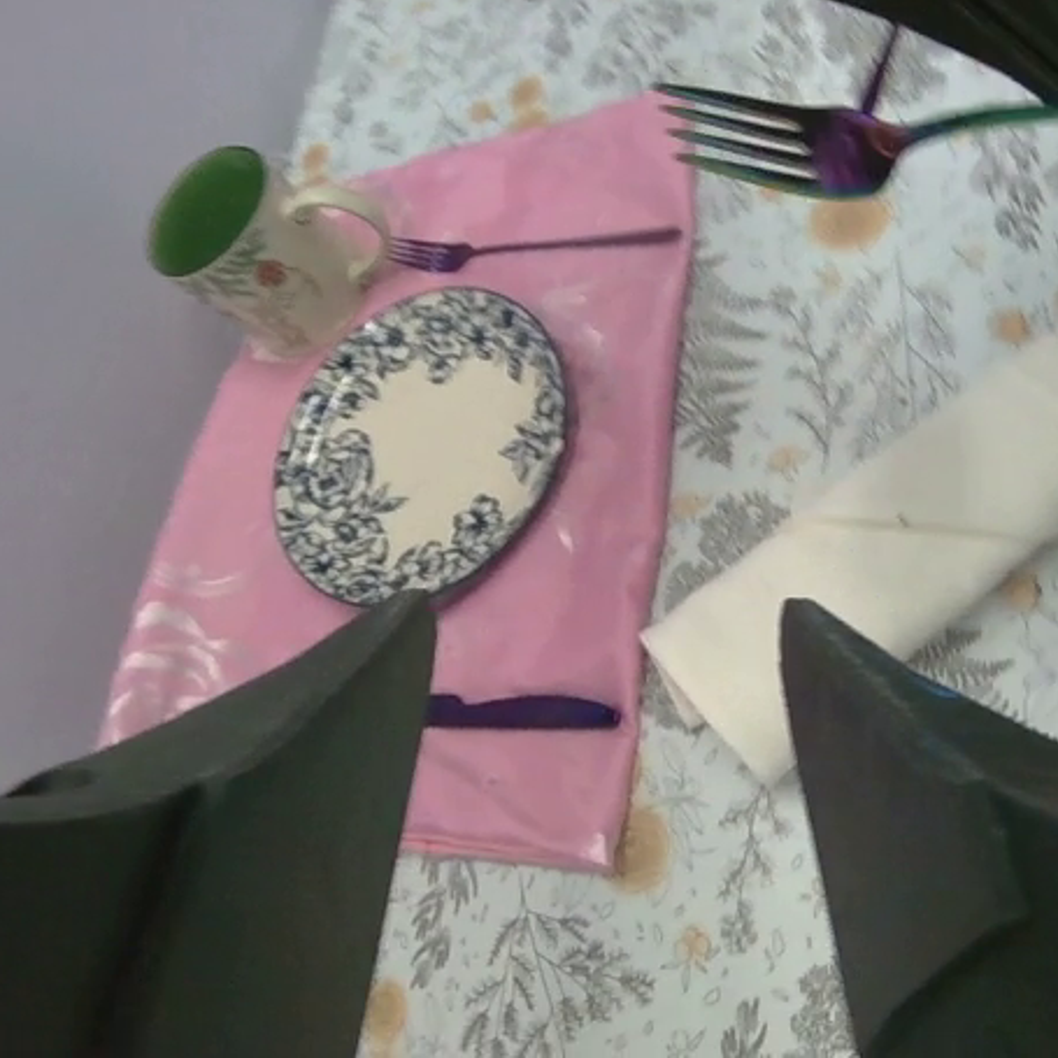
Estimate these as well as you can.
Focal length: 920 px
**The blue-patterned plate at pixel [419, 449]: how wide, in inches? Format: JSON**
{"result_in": 8.5}

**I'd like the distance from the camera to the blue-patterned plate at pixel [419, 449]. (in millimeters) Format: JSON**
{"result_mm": 582}

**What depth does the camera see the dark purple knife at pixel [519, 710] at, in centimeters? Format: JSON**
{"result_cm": 49.3}

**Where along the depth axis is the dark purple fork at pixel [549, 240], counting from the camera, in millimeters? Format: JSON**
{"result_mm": 606}

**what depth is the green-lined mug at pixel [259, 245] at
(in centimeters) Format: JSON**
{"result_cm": 58.2}

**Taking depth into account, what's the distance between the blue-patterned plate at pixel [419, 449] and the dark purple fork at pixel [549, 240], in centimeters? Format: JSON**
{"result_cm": 16.4}

